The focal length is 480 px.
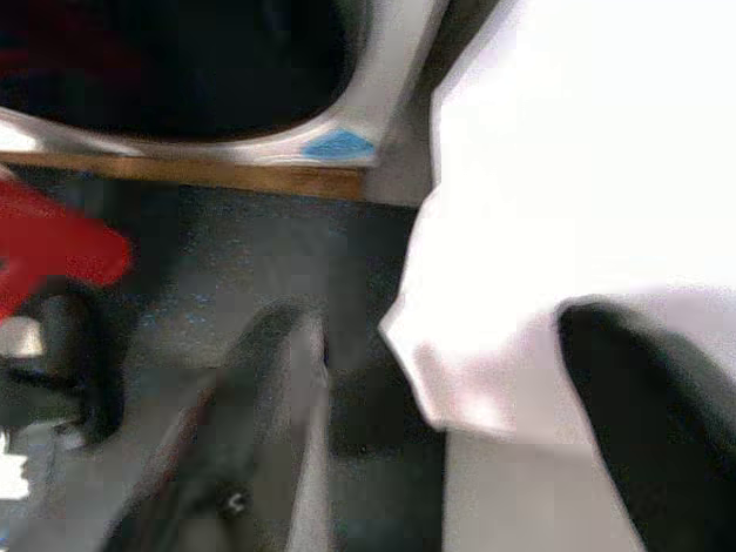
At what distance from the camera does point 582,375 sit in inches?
3.86

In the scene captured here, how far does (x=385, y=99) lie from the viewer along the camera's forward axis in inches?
18.31

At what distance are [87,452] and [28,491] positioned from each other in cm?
7.1

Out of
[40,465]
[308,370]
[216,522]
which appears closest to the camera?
[216,522]

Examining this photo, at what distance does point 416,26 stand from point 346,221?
295 mm

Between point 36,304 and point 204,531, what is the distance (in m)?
0.617

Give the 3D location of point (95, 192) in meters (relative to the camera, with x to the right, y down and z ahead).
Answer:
(-0.341, -0.105, 0.592)

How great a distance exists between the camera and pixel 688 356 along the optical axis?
0.074m

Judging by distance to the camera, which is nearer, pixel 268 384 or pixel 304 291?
pixel 268 384

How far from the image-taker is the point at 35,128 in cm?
62.4

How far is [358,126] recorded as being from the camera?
534mm

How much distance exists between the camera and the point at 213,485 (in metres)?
0.066

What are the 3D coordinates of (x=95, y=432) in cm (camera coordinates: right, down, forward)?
(-30.7, 17.6, 53.6)

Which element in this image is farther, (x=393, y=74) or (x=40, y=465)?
(x=40, y=465)

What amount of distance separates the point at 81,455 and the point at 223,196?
0.352 metres

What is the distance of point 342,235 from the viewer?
611mm

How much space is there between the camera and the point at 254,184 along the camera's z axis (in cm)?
64.8

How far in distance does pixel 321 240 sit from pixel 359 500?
32.7cm

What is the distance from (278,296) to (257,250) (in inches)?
2.52

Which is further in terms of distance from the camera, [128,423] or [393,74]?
[128,423]

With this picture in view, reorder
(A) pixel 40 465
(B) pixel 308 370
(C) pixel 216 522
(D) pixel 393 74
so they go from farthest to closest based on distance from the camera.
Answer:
(A) pixel 40 465
(D) pixel 393 74
(B) pixel 308 370
(C) pixel 216 522

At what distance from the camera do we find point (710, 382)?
2.77 inches

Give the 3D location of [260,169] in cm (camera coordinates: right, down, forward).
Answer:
(-14.8, -14.6, 65.1)
